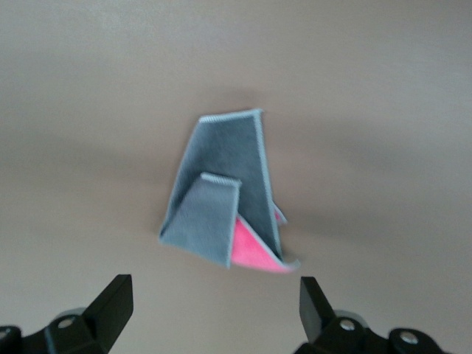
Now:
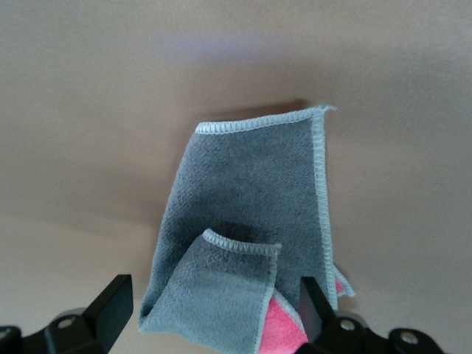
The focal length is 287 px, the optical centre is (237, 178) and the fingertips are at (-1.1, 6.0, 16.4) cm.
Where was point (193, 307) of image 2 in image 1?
[194, 220]
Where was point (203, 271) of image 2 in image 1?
[201, 196]
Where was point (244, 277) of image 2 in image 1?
[222, 199]
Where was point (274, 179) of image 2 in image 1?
[237, 148]
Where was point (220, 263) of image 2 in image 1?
[210, 191]
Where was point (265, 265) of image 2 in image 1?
[233, 192]
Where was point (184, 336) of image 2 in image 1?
[187, 244]
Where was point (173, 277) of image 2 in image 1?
[183, 202]
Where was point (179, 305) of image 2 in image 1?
[186, 218]
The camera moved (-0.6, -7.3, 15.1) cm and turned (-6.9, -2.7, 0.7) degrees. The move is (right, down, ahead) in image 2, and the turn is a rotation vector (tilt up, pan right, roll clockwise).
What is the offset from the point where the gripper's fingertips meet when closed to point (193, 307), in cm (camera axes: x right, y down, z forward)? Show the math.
In image 1: (194, 220)
Lens distortion: small
With the camera's turn undone = (194, 220) rotated by (6.9, 2.7, -0.7) degrees = (208, 185)
Disparity in y = 185 − 307 = -122 px
Pixels from centre = 185 − 178 = 7 px
Depth = (focal length × move down − pixels from centre × move ahead) ÷ disparity = (287 × (-7.3) − 7 × 15.1) ÷ (-122) = (-2095.1 − 105.7) ÷ (-122) = -2200.8 ÷ (-122) = 18.0 cm
Right of the camera ≈ -2.8 cm
Down from the camera ≈ 8.3 cm
From the fingertips = (right, down, depth) − fingertips = (-2.8, 8.3, 18.0) − (-1.1, 6.0, 16.4) = (-1.7, 2.3, 1.6) cm
Between the fingers? no
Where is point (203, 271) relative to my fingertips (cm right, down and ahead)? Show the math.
In image 1: (201, 196)
Lens distortion: small
With the camera's turn undone = (201, 196) rotated by (6.9, 2.7, -0.7) degrees = (215, 162)
Disparity in y = 162 − 271 = -109 px
Pixels from centre = 162 − 178 = -16 px
Depth = (focal length × move down − pixels from centre × move ahead) ÷ disparity = (287 × (-7.3) − (-16) × 15.1) ÷ (-109) = (-2095.1 − (-241.6)) ÷ (-109) = -1853.5 ÷ (-109) = 17.0 cm
Right of the camera = (x − centre x) × depth ÷ focal length = (203 − 237) × 17.0 ÷ 287 = -2.0 cm
Down from the camera = (y − centre y) × depth ÷ focal length = (271 − 178) × 17.0 ÷ 287 = 5.5 cm
From the fingertips = (right, down, depth) − fingertips = (-2.0, 5.5, 17.0) − (-1.1, 6.0, 16.4) = (-0.9, -0.5, 0.6) cm
Between the fingers? maybe
